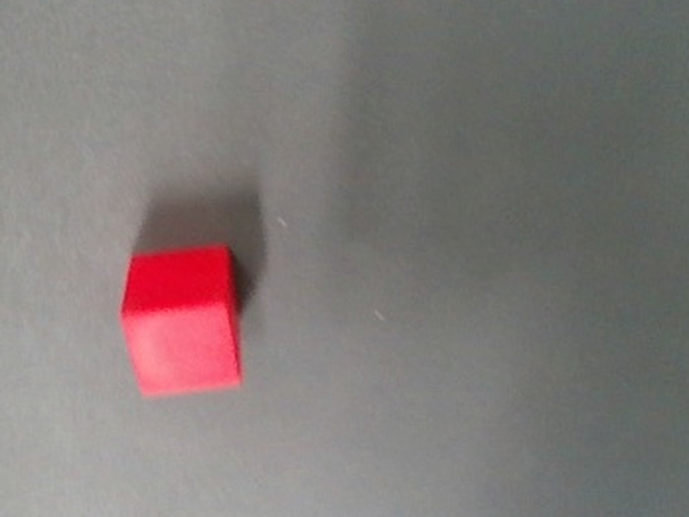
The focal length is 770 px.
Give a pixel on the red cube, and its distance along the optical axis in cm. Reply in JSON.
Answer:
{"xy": [180, 322], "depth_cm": 23.5}

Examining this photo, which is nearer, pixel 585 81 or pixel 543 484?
pixel 585 81

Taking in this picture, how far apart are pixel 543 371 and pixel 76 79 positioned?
0.208 metres

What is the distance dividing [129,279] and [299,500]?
0.483ft

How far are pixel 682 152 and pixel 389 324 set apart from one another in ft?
0.369

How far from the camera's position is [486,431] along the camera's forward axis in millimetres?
330

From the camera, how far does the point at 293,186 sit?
0.255 meters

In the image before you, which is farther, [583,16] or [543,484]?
[543,484]

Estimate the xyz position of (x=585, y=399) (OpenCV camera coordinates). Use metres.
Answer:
(0.097, 0.058, 0.324)

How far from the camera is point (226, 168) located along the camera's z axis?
248 mm

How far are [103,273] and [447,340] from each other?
13.2 cm

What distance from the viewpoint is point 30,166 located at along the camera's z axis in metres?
0.238

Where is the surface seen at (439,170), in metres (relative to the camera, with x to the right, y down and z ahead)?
(0.030, -0.029, 0.258)

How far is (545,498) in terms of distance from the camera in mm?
358

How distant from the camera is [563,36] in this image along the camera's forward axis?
0.236 m

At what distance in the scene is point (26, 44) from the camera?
0.711 feet

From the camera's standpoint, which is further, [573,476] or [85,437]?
[573,476]

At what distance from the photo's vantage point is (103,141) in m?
0.237
